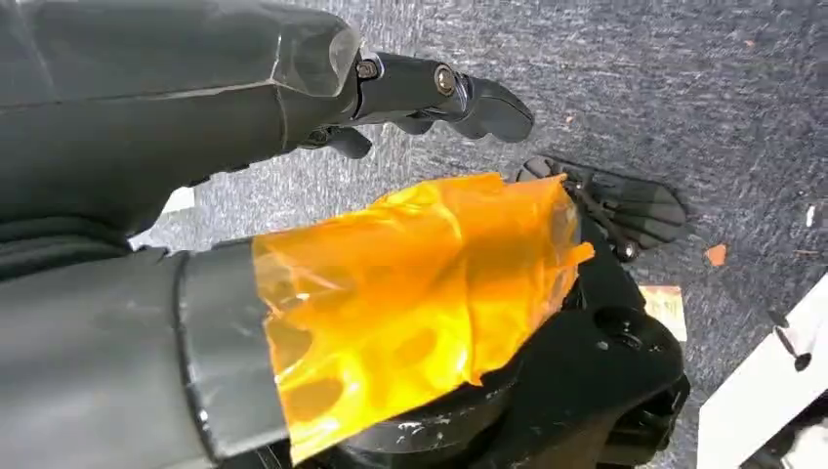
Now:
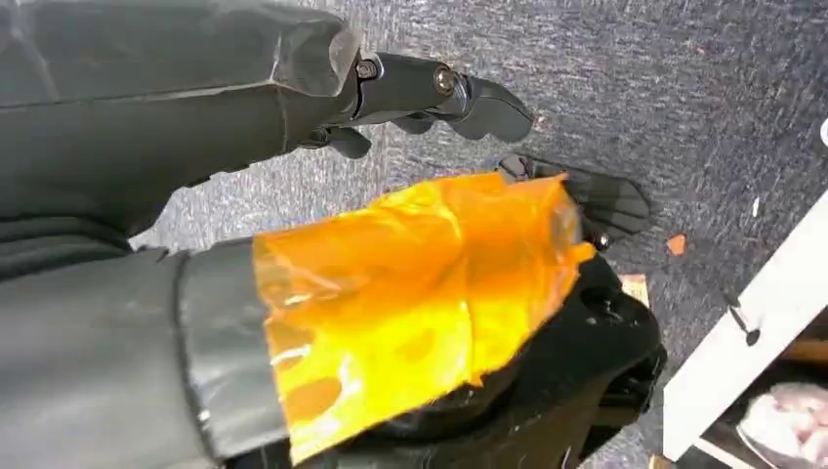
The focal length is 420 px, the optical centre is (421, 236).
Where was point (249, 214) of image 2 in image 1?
[277, 212]
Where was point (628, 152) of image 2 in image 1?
[663, 154]
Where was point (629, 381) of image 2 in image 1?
[644, 414]
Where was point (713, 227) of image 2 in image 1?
[759, 236]
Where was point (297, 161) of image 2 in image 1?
[322, 161]
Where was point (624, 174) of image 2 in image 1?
[658, 178]
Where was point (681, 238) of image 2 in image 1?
[721, 248]
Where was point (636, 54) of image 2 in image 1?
[674, 48]
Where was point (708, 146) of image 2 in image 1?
[755, 147]
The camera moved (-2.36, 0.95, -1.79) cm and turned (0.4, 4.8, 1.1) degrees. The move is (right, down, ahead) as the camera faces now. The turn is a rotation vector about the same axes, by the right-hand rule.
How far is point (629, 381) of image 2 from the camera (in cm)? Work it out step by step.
Match in image 1: (644, 414)
Lens distortion: small
Without the rotation = (644, 414) rotated by (-0.4, -4.8, -1.1) degrees = (604, 406)
Disparity in x = 604 - 629 = -25 px
Pixels from centre = 604 - 421 = 183 px
Depth = (focal length * move right - pixels from centre * move ahead) / disparity = (420 * (-2.36) - 183 * (-1.79)) / (-25) = (-991.2 - (-327.57)) / (-25) = -663.63 / (-25) = 26.5 cm
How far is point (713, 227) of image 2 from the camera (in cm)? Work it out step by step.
Match in image 1: (759, 236)
Lens distortion: small
Without the rotation = (759, 236) rotated by (-0.4, -4.8, -1.1) degrees = (705, 233)
Disparity in x = 705 - 713 = -8 px, too small to triangulate
Estimated depth ~ 56.3 cm
